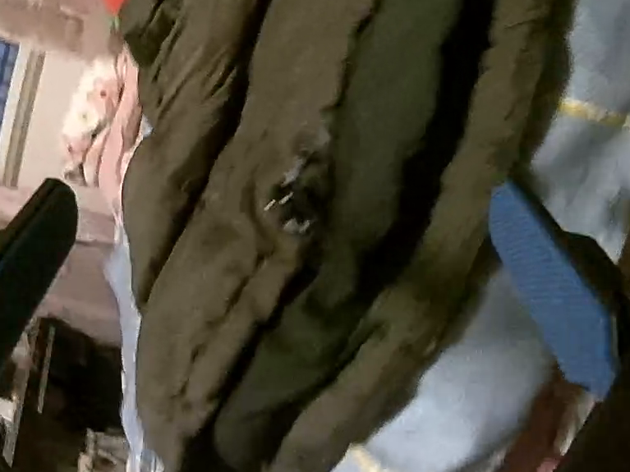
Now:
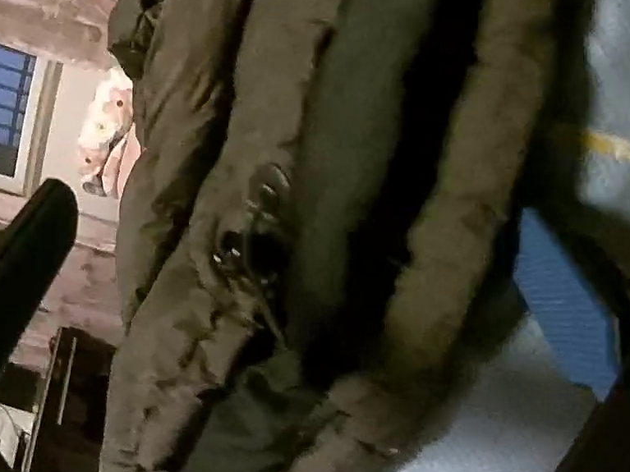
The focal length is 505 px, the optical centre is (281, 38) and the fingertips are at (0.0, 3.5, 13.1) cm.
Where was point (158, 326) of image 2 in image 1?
[195, 278]
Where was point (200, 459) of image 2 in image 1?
[249, 385]
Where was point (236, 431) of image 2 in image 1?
[292, 350]
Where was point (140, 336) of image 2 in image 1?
[174, 292]
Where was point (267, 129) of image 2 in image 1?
[305, 98]
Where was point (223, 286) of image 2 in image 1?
[262, 235]
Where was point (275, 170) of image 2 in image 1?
[316, 130]
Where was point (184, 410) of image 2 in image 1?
[233, 345]
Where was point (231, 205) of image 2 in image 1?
[269, 163]
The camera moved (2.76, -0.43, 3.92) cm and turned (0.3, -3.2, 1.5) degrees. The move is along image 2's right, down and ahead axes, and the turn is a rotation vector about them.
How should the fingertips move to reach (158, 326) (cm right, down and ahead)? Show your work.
In image 1: (195, 278)
Lens distortion: too large to triangulate
Depth ~ 17.7 cm
Right of the camera ~ -5.0 cm
Down from the camera ~ 11.8 cm
Offset = (right, down, depth) - fingertips = (-5.0, 11.8, 17.7) - (0.0, 3.5, 13.1) = (-5.0, 8.3, 4.6) cm
Would closing now pinch that exact spot? no
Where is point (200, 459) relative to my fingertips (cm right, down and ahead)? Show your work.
In image 1: (249, 385)
Lens distortion: too large to triangulate
Depth ~ 12.1 cm
Right of the camera ~ -2.7 cm
Down from the camera ~ 13.9 cm
Offset = (right, down, depth) - fingertips = (-2.7, 13.9, 12.1) - (0.0, 3.5, 13.1) = (-2.7, 10.4, -1.0) cm
Would closing now pinch that exact spot? no
